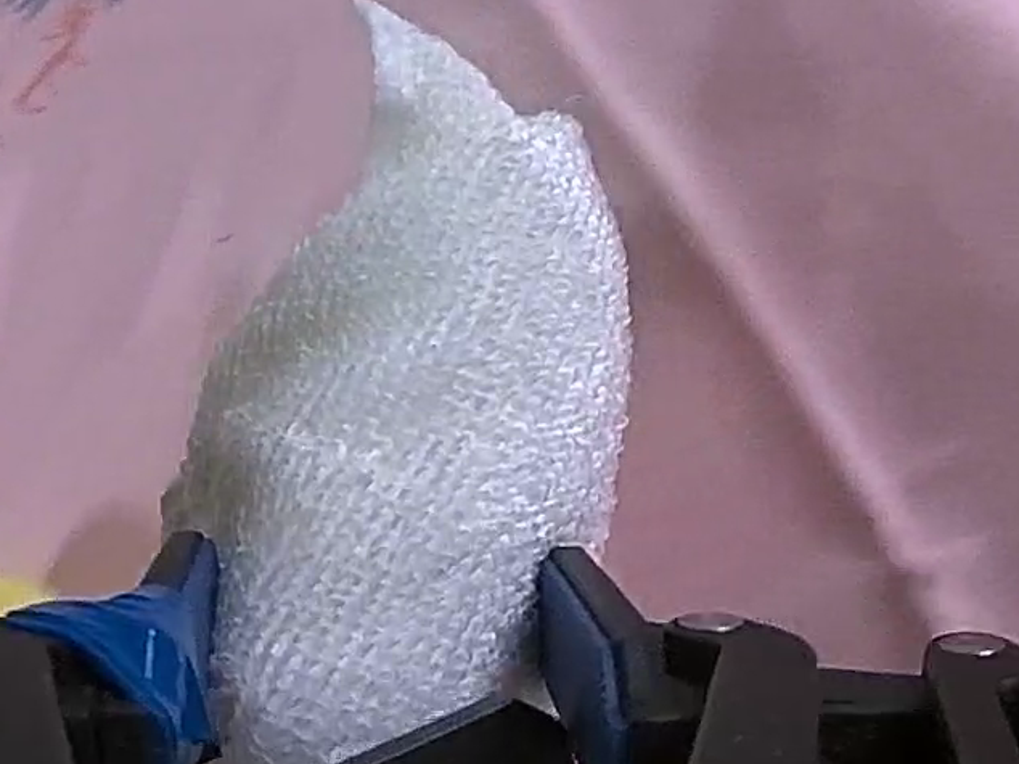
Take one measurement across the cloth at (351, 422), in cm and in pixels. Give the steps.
Actual size ≈ 5.2 cm
Edges: (211, 364), (606, 528)
Size in the image = √((606 − 211)² + (528 − 364)²) = 428 px
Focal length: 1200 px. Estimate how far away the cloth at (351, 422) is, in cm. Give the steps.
Depth = focal length × actual size / size in the image = 1200 × 5.2 / 428 = 14.6 cm
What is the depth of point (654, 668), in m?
0.098
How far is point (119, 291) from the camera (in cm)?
35.8
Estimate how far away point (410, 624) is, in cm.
12.2
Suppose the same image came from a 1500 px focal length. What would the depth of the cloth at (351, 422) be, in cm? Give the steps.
Depth = focal length × actual size / size in the image = 1500 × 5.2 / 428 = 18.2 cm
